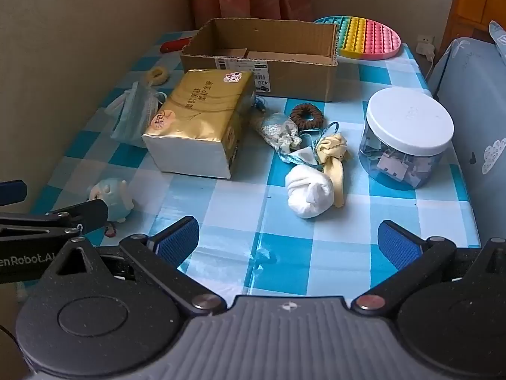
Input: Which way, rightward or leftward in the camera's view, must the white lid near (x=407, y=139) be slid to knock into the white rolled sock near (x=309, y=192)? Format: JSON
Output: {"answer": "leftward"}
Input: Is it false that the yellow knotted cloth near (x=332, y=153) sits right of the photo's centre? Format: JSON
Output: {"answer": "no"}
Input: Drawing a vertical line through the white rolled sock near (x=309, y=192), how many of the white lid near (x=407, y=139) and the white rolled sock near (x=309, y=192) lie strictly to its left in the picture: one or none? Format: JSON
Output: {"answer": "none"}
